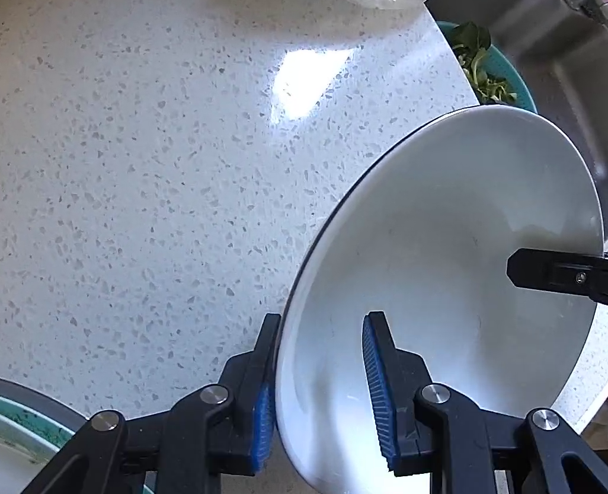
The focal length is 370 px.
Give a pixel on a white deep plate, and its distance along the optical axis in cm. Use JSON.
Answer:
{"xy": [450, 267], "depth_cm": 15.0}

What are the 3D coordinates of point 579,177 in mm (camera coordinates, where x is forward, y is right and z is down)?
(125, 121, -30)

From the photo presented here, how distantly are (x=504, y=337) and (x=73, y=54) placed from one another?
11.27 inches

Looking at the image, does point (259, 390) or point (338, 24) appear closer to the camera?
point (259, 390)

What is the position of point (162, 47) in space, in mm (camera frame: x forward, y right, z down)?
(182, -86, -116)

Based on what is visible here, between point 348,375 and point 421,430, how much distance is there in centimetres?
6.1

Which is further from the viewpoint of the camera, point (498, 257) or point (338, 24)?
point (338, 24)

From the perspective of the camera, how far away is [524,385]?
0.152 m

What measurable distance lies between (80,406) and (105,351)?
0.034 meters

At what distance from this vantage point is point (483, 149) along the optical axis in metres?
0.119

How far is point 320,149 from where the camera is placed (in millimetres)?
201

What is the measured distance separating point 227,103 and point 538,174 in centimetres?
16.2

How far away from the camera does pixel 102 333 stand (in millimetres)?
155

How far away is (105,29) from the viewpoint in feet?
0.562

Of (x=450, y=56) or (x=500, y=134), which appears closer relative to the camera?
(x=500, y=134)

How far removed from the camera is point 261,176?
0.189 m

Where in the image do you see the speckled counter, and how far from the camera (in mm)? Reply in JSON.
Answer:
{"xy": [130, 160], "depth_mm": 170}

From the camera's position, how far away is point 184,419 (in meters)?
0.067

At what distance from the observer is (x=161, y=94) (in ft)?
0.587
